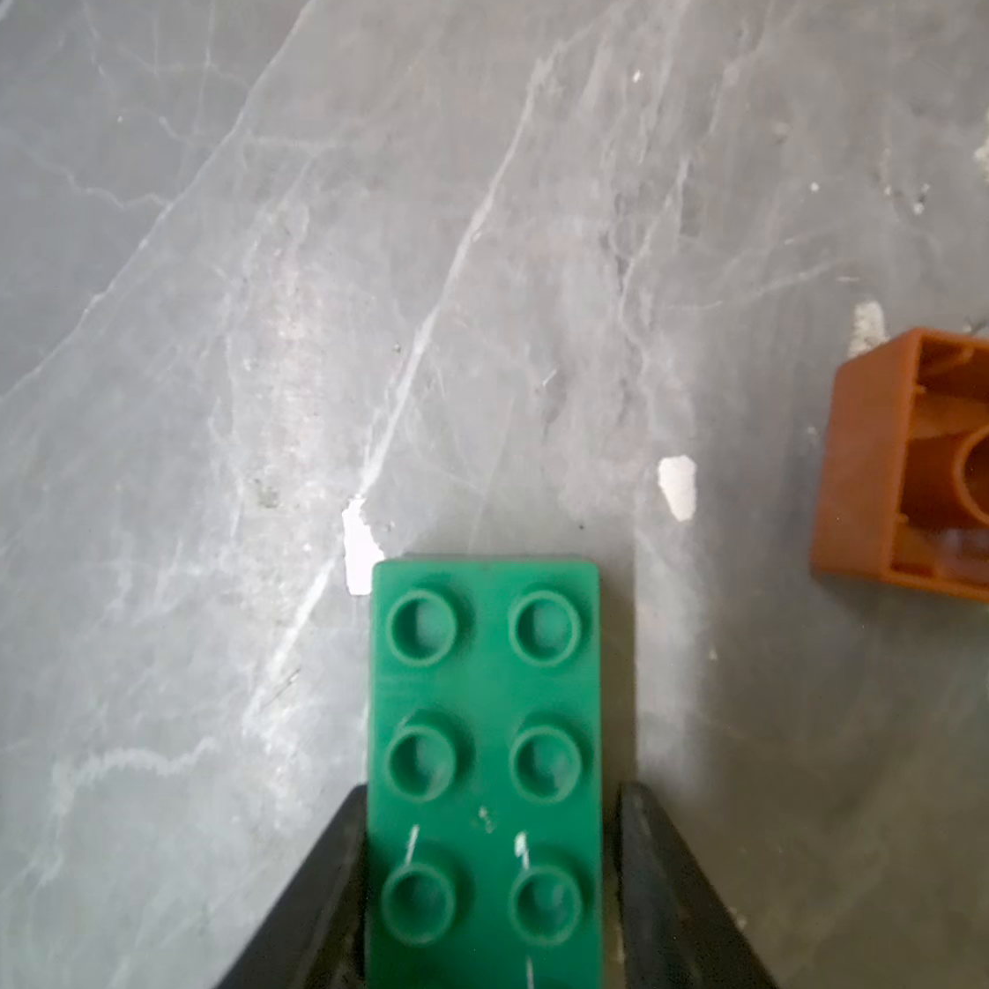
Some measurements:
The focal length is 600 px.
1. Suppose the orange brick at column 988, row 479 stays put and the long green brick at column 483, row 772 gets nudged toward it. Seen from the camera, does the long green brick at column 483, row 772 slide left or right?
right
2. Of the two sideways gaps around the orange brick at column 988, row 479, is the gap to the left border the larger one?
yes
